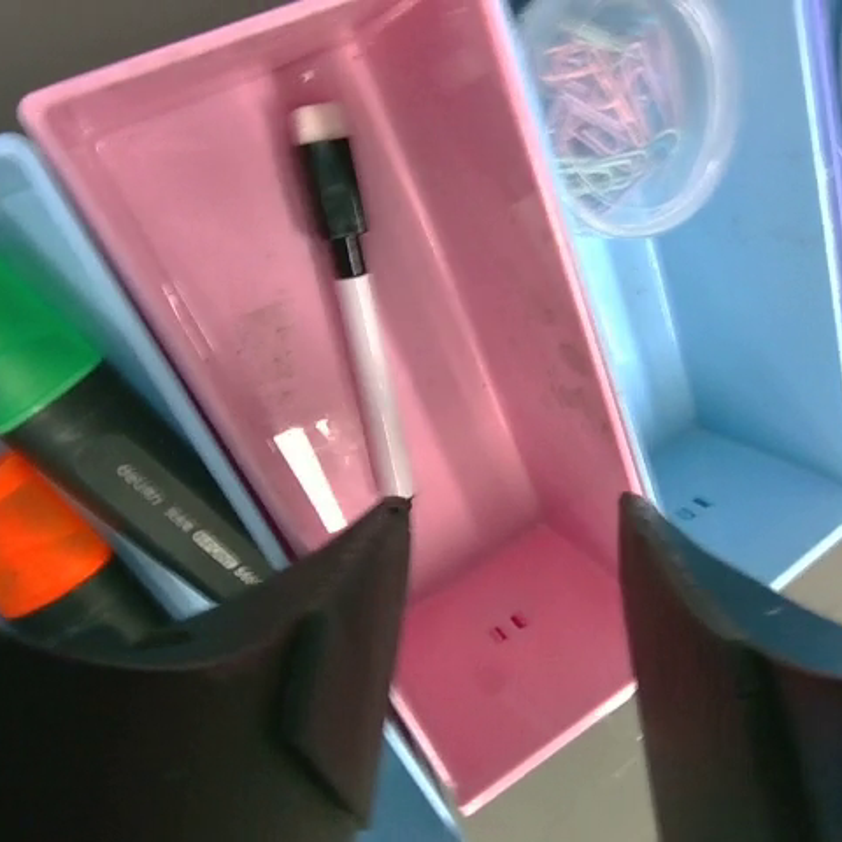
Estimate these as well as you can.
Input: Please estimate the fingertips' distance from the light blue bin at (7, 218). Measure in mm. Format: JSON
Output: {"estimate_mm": 125}
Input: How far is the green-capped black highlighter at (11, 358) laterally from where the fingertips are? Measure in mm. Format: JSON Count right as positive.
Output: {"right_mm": -103}
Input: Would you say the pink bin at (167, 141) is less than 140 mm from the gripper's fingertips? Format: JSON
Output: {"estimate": true}
